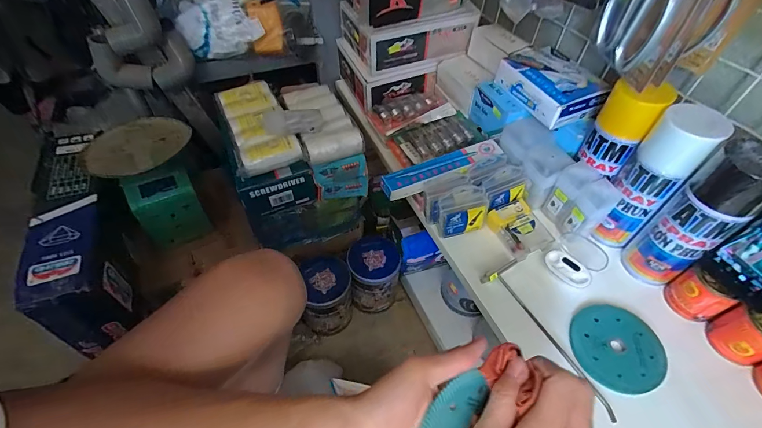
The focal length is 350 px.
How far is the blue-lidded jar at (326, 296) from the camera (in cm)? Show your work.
Opposite edges: (323, 255), (329, 336)
True size: about 17.3 cm
Size in the image = sqrt((329 - 323)^2 + (336 - 255)^2) = 81 px
Distance = focal length * true size / size in the image = 350 * 17.3 / 81 = 74.8 cm
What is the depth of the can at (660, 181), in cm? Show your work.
Opposite edges: (713, 109), (591, 236)
True size: about 22.5 cm
Size in the image = sqrt((713 - 591)^2 + (236 - 109)^2) = 176 px
Distance = focal length * true size / size in the image = 350 * 22.5 / 176 = 44.7 cm
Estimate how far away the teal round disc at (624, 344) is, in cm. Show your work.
Opposite edges: (571, 347), (664, 348)
True size: about 11.2 cm
Size in the image = sqrt((664 - 571)^2 + (348 - 347)^2) = 93 px
Distance = focal length * true size / size in the image = 350 * 11.2 / 93 = 42.2 cm
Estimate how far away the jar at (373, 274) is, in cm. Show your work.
Opposite edges: (373, 234), (373, 313)
True size: about 17.9 cm
Size in the image = 313 - 234 = 79 px
Distance = focal length * true size / size in the image = 350 * 17.9 / 79 = 79.3 cm
